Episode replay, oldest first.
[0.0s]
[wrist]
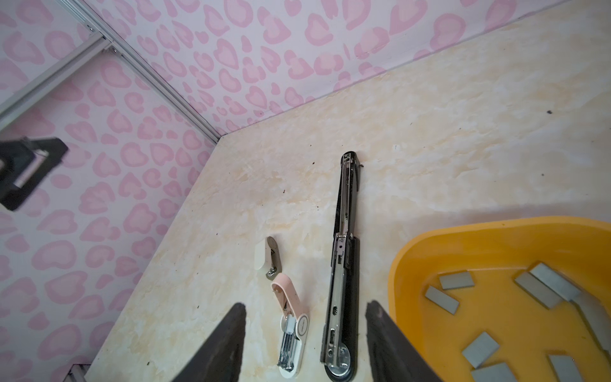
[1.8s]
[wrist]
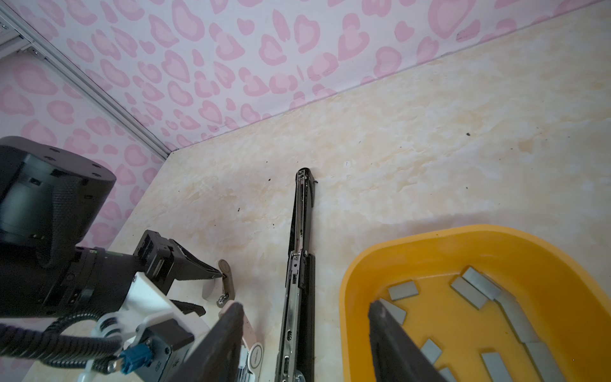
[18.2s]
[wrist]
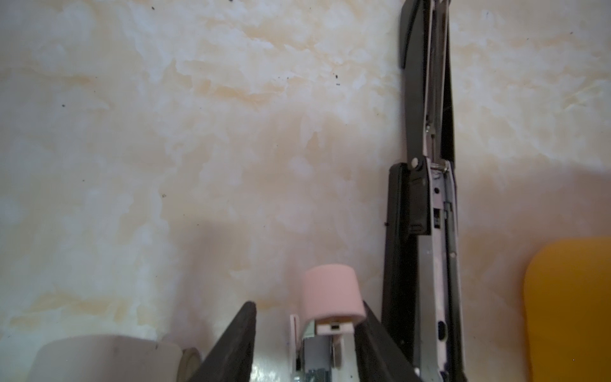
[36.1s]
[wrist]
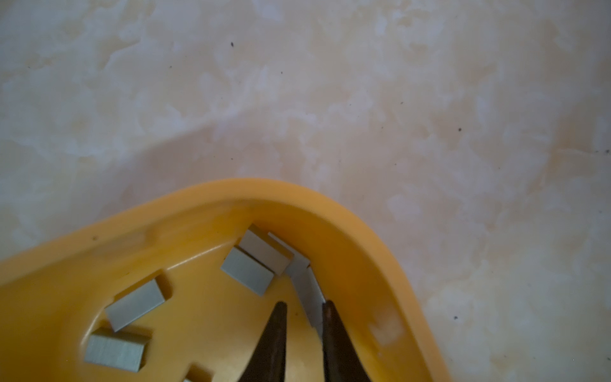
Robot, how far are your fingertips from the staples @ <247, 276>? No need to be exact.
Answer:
About 3 cm from the staples @ <247, 276>.
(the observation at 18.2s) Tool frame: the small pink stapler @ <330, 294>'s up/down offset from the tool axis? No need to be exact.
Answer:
Move 3 cm up.
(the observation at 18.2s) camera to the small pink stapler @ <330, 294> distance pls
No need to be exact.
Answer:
7 cm or so.
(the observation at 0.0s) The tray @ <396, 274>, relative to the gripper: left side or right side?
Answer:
I'm going with right.
